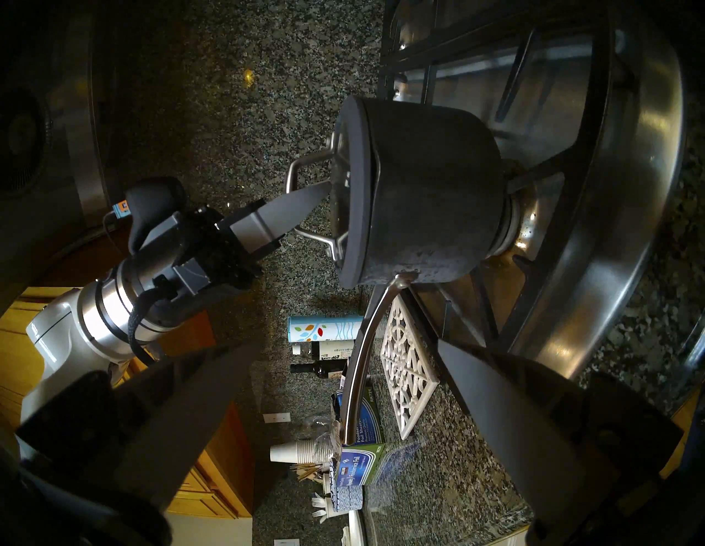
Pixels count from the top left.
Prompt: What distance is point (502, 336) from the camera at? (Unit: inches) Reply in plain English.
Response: Point (502, 336) appears at a camera distance of 6.9 in.

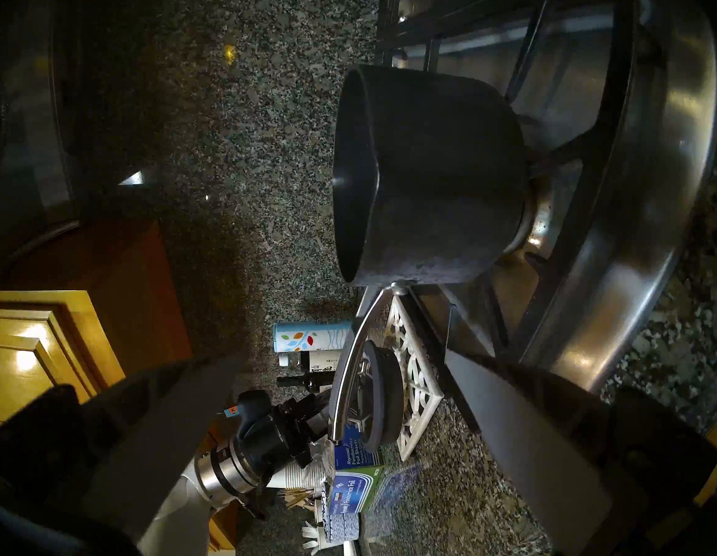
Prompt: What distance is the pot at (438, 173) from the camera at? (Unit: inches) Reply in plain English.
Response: The pot at (438, 173) appears at a camera distance of 5.8 in.

